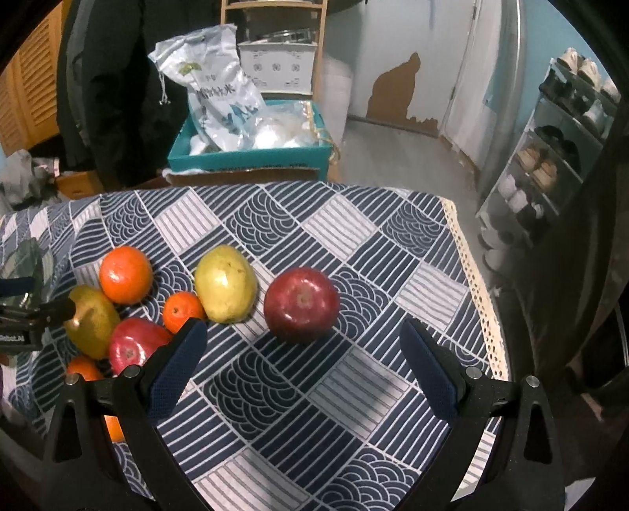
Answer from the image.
how far away is pixel (166, 105) from the camera in this shot
[centimeters] Leave out the unit.
Answer: 45.9
how far away is pixel (259, 119) from the camera in this shot
[centimeters] Leave out the unit.
Answer: 46.4
Which is the far one, pixel (315, 455) or pixel (438, 410)?
Answer: pixel (315, 455)
Depth of pixel (352, 107) from the viewer? [centimeters] Leave out the unit.
Answer: 135.9
Judging from the image, how far is pixel (315, 455) from pixel (383, 116)? [centimeters] Leave out the unit.
Answer: 173.5
Seen from the camera, which is farther off, pixel (145, 302) or pixel (383, 116)?
Answer: pixel (383, 116)
